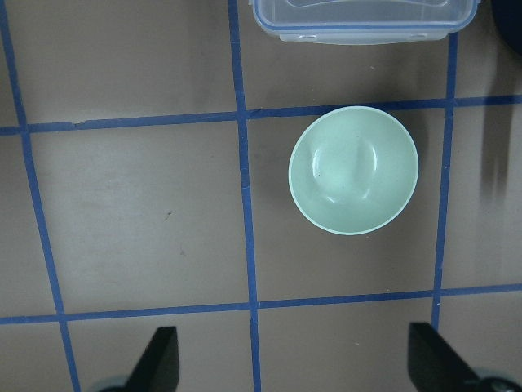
(1) Robot, how far are your fingertips from the green bowl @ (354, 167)? [inches]
Solution: 12.3
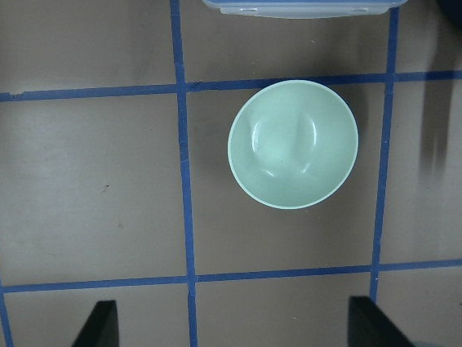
(2) Robot, how far are your fingertips from the green bowl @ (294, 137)? [inches]
Solution: 12.2
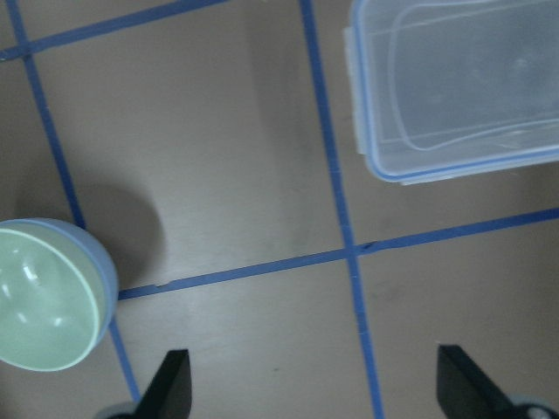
(3) Robot, how far are your fingertips from the green bowl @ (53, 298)? [inches]
Solution: 12.9
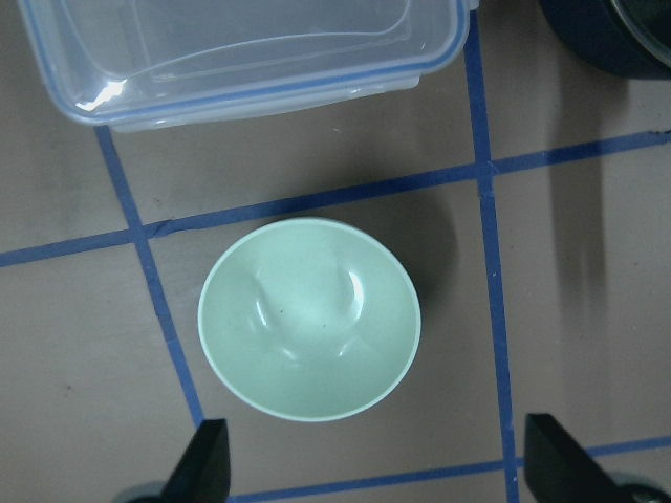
(4) Robot, how far are your fingertips from the green bowl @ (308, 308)? [inches]
Solution: 7.5
